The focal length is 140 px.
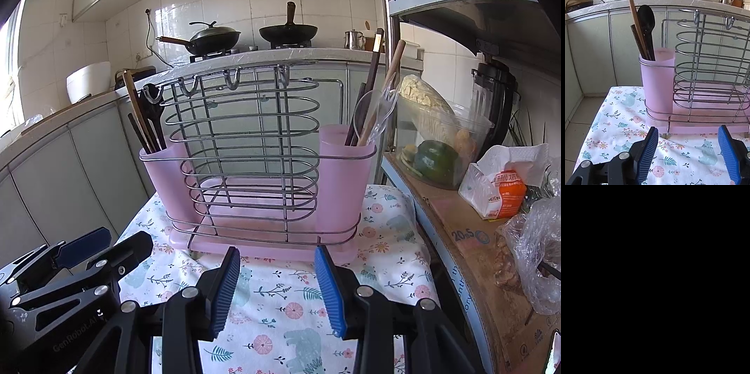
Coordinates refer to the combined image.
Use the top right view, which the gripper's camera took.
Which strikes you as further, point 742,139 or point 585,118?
point 585,118

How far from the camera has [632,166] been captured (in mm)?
75

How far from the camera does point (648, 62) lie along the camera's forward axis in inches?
7.94

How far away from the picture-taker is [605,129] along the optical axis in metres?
0.29

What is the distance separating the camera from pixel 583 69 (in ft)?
3.36

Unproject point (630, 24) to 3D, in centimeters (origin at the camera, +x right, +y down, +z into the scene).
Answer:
(-19.8, -44.0, 83.3)

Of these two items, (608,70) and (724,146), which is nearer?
(724,146)

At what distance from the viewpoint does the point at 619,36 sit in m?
0.88

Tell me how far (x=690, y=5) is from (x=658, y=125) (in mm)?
798

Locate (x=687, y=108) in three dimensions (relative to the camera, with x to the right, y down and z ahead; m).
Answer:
(0.063, 0.034, 0.288)

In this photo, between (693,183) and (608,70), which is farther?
(608,70)

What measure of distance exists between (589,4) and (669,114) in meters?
1.29

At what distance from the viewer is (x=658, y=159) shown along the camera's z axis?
0.783 feet

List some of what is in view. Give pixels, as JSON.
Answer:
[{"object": "rack", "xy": [710, 80]}]

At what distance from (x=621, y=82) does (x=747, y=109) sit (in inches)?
38.66

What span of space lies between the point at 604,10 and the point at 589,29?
0.17m

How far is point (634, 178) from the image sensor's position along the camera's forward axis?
66 mm

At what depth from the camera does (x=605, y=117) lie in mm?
325
